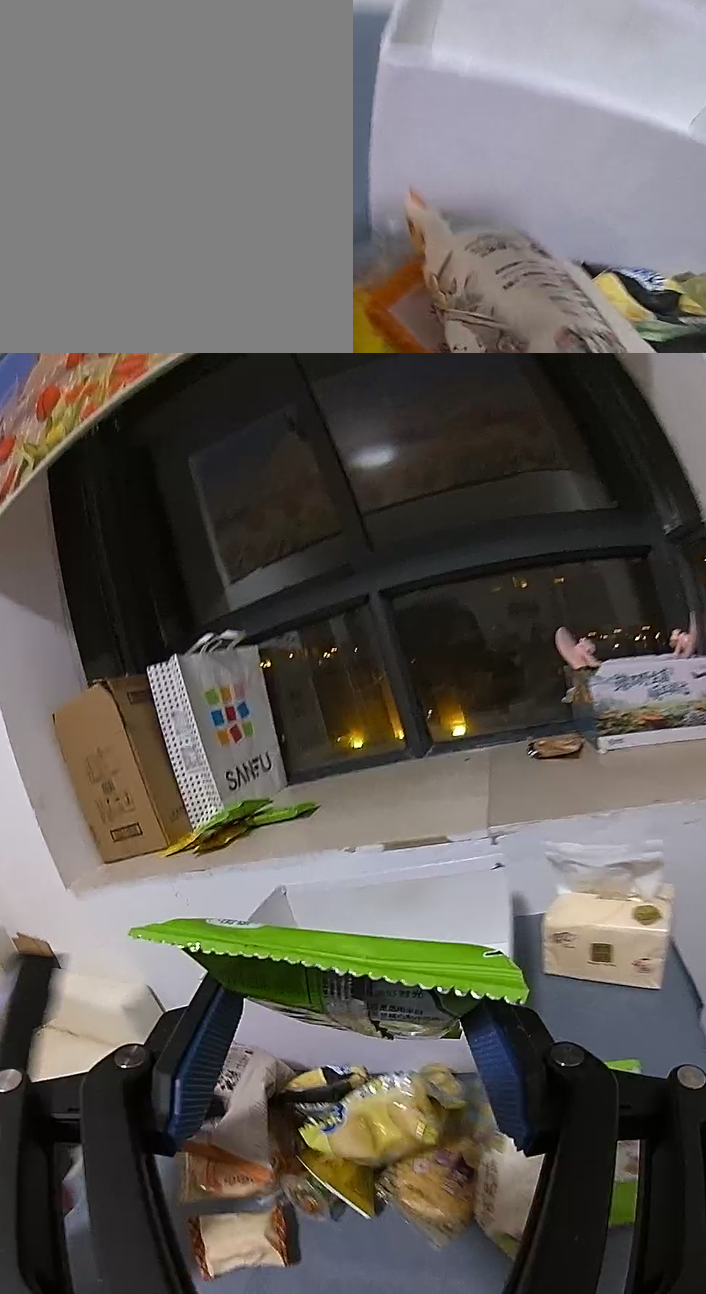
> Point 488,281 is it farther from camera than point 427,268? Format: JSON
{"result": false}
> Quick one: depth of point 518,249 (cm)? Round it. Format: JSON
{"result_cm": 14}
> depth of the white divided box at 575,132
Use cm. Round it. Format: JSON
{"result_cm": 17}
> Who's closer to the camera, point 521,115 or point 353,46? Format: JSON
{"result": "point 521,115"}
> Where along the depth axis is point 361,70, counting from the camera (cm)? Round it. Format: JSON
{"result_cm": 32}
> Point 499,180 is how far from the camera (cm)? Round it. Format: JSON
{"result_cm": 19}
